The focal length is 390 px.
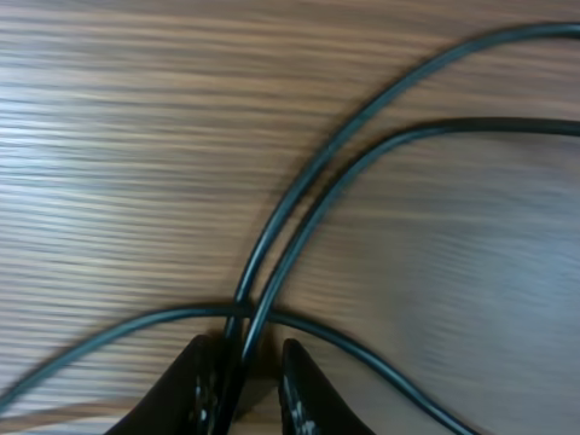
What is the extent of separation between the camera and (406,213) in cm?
10.7

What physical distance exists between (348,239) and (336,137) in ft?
0.087

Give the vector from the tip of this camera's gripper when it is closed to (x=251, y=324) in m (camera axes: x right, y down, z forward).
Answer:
(0.000, -0.007, 0.005)

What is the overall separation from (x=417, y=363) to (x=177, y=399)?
0.072 meters

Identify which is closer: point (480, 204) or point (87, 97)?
point (87, 97)

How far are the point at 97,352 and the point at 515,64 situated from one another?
13.2 cm

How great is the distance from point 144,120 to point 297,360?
0.066 metres

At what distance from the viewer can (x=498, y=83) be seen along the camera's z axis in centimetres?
10.9

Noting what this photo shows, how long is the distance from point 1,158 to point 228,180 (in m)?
0.055

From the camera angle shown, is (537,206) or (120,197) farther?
(537,206)

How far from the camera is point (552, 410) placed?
11.8 centimetres

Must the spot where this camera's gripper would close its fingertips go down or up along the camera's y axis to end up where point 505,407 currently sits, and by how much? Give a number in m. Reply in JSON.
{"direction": "down", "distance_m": 0.020}

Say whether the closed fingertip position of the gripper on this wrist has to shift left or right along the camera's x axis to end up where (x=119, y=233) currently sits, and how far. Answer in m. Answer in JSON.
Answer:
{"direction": "left", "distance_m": 0.032}

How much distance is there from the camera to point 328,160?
0.101 meters

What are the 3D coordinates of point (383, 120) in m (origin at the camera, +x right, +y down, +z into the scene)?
(0.024, -0.025, 0.104)

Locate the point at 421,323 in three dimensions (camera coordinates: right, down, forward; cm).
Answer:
(3.5, 2.9, 10.9)

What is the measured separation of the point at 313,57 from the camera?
3.93 inches

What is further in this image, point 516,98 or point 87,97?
point 516,98

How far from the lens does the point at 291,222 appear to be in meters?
0.101

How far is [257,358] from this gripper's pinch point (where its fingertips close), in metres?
0.008

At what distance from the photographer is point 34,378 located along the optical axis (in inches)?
3.59

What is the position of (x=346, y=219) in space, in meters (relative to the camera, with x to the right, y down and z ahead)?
(0.014, 0.000, 0.104)

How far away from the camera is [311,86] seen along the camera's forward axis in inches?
3.94

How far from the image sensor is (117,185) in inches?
3.65

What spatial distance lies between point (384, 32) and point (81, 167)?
0.274ft
